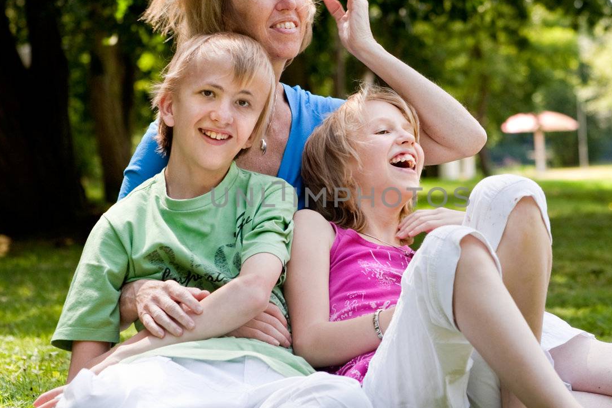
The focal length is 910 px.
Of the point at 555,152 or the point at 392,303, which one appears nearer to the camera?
the point at 392,303

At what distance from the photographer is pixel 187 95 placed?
9.88 feet

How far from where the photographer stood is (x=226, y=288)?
8.96ft

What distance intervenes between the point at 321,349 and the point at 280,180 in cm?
62

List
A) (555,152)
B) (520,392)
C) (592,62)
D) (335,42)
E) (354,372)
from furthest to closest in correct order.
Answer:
(555,152) → (592,62) → (335,42) → (354,372) → (520,392)

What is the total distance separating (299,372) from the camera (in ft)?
9.14

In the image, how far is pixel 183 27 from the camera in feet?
11.5

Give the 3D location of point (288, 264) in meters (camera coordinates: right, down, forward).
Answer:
(-0.06, 0.20, 3.00)

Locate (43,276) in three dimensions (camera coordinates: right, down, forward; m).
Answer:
(-2.33, 0.65, 8.13)

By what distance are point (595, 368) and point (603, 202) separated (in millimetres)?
13287

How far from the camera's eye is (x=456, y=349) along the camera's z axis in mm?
2452

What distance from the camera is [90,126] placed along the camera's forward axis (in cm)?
2450

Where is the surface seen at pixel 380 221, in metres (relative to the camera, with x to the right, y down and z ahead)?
(0.27, 0.06, 3.24)

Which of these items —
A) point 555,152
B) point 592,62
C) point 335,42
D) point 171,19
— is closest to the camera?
point 171,19

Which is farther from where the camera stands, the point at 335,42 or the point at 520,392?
the point at 335,42

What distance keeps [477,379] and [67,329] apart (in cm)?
127

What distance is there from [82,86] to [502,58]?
11844 millimetres

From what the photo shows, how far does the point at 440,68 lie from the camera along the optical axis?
936 inches

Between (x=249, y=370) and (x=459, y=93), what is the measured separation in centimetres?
2407

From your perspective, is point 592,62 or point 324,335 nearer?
point 324,335

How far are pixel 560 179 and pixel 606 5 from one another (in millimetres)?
11936

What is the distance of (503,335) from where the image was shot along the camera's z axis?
2.34 metres

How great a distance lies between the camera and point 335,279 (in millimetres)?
3066
